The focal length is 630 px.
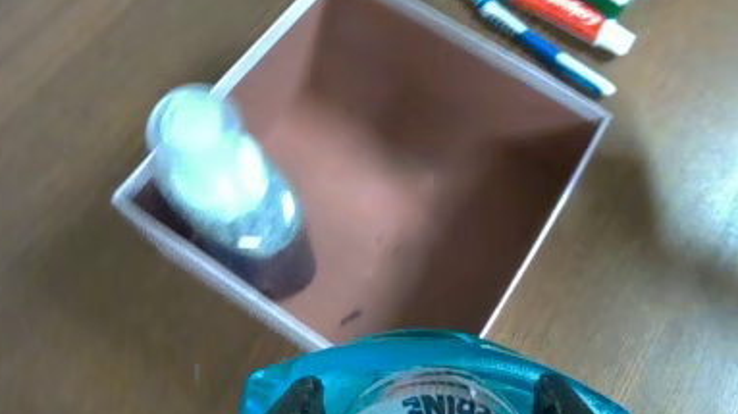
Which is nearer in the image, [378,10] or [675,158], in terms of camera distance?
[378,10]

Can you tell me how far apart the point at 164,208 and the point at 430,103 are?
7.68 inches

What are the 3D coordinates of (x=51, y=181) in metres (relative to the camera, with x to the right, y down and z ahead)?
(-0.206, -0.017, 0.432)

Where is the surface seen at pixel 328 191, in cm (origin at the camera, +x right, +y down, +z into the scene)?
(-2.6, -1.1, 42.6)

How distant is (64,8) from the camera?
48.4cm

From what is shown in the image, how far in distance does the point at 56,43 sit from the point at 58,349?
0.223 metres

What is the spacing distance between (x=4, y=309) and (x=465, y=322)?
0.915ft

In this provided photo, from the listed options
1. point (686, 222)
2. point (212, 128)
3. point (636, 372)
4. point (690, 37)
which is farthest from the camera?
point (690, 37)

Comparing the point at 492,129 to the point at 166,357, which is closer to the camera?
the point at 166,357

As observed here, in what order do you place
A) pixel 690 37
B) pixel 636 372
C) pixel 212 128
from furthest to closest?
pixel 690 37, pixel 636 372, pixel 212 128

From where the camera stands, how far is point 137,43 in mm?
473

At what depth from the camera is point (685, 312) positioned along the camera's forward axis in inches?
15.39

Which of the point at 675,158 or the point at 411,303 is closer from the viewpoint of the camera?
the point at 411,303

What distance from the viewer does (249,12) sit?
483 mm

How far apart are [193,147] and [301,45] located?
17.1cm

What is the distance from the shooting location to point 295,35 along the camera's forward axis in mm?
384

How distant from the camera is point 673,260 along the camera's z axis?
404mm

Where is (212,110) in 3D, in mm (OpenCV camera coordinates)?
(-61, -39, 256)

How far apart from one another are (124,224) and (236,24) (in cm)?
17.0

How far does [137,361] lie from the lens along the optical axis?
0.387 meters

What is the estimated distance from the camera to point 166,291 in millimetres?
403

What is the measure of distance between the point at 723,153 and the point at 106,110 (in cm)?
44.2

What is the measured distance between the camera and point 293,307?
1.304 feet
